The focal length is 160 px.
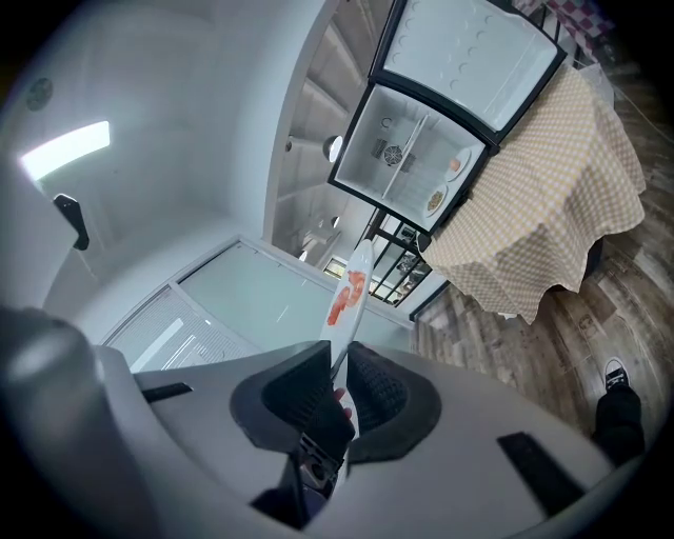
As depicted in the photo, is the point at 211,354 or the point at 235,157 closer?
the point at 211,354

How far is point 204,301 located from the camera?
1.159 m

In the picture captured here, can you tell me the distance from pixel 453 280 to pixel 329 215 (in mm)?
5572

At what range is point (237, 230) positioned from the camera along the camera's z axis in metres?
1.891

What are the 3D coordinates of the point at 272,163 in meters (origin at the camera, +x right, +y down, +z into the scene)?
(-0.669, -1.040, 1.399)

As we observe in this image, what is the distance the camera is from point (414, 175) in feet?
2.079

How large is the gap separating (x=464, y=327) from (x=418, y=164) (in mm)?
1149

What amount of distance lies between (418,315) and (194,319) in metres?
2.218

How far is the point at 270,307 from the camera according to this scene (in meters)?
1.379

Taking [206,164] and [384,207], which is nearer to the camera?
[384,207]

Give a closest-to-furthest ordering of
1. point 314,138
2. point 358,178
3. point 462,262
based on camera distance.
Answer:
point 462,262
point 358,178
point 314,138

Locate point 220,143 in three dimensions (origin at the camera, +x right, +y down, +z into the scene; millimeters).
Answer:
(-1419, -1477, 1386)

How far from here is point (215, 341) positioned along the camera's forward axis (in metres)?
0.972

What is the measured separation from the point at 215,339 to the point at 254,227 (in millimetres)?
1446

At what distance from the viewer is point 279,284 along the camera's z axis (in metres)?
1.595

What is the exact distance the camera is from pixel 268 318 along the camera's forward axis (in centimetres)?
129.8

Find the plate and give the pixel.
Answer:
[352,288]

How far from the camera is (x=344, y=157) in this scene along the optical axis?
514 millimetres
